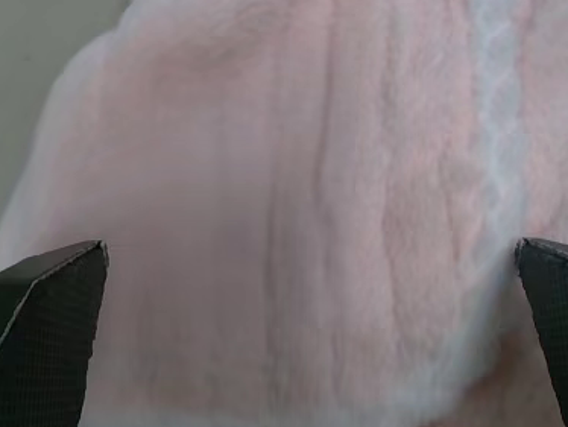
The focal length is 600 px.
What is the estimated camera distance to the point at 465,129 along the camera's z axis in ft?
0.34

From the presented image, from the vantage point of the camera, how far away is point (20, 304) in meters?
0.07

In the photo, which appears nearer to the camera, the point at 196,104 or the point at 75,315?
the point at 75,315

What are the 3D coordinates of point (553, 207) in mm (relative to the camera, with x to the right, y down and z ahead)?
(46, -1, 103)

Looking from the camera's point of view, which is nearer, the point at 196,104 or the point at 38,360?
the point at 38,360

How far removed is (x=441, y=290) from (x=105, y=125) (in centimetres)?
7.4

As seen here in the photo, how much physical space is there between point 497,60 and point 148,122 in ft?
0.22

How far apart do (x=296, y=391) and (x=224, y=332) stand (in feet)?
0.06

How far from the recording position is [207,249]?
0.365 feet

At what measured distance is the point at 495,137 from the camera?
10.4 centimetres

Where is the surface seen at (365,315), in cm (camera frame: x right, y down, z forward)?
(1.3, 1.6, 9.7)

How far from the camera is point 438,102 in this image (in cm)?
10.7

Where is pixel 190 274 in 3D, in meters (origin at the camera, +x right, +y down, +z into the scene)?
(-0.017, 0.011, 0.110)

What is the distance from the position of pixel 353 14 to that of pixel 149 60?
0.138 feet

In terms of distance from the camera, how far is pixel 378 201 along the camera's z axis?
0.342 ft

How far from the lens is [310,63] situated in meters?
0.12

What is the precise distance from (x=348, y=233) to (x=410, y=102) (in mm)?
26

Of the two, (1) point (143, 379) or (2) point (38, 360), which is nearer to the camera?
(2) point (38, 360)

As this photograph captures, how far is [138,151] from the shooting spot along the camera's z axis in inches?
4.79

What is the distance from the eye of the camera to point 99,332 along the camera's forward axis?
0.11 meters

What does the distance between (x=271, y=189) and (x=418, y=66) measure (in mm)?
35
